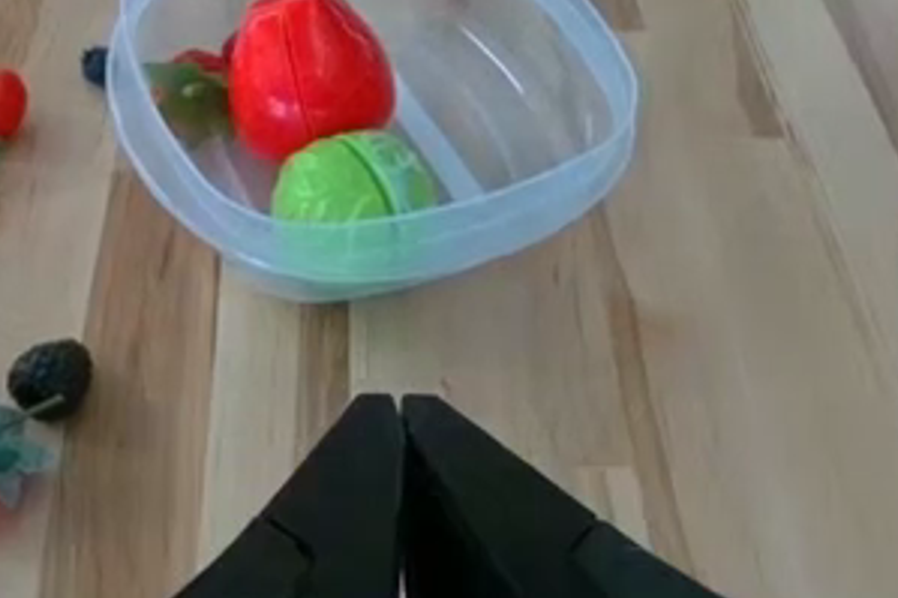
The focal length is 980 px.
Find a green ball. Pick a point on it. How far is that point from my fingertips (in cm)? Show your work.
Where the fingertips would meet: pixel (416, 447), depth ≈ 11.0 cm
Green ball: pixel (355, 178), depth ≈ 30.2 cm
Ahead = object depth - fingertip depth = 30.2 - 11.0 = 19.2 cm
Right of the fingertips ≈ -0.1 cm
Down from the fingertips ≈ -4.9 cm
Straight-line distance = sqrt(ahead^2 + right^2 + down^2) = sqrt(19.2^2 + (-0.1)^2 + (-4.9)^2) = 19.8 cm
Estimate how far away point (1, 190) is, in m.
0.359
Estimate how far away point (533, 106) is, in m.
0.394
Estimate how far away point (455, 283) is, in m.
0.341
